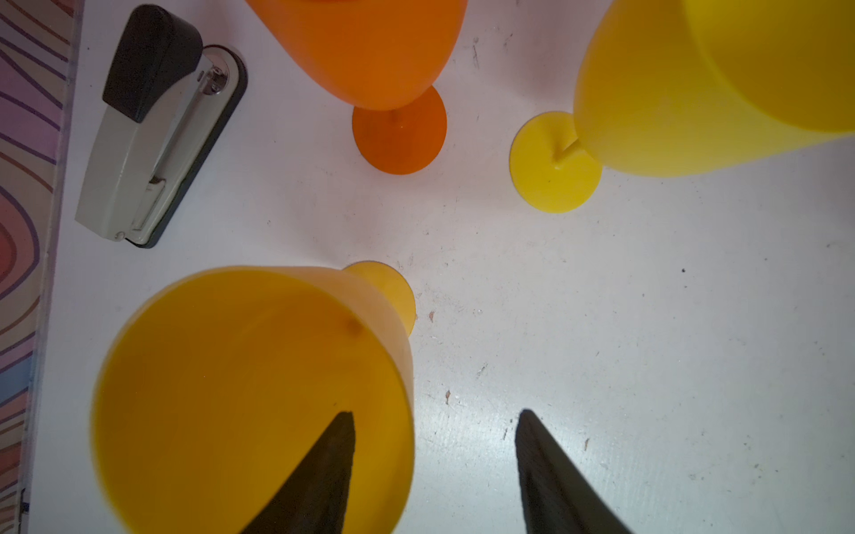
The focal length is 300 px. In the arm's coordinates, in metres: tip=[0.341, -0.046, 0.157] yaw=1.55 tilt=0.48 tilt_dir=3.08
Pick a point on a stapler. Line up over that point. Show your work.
Stapler: at (157, 129)
Spot straight below the gripper: (422, 331)
Gap right in the image ~ -0.178 m
Gap up in the image ~ 0.136 m
Image right, in the arm's axes = (cos(yaw), sin(yaw)) = (cos(1.55), sin(1.55)) = (0.021, 1.000)
Image up, in the arm's axes = (-sin(yaw), cos(yaw)) = (-1.000, 0.021)
Move = gap right * image right + gap up * image up = -0.178 * (0.021, 1.000) + 0.136 * (-1.000, 0.021) = (-0.140, -0.175) m
Goal = tip + move = (0.341, -0.046) + (-0.140, -0.175) = (0.201, -0.221) m
Length of the move = sqrt((-0.140)**2 + (-0.175)**2) = 0.224 m
Lined up already (within 0.02 m)? 0.224 >= 0.02, so no
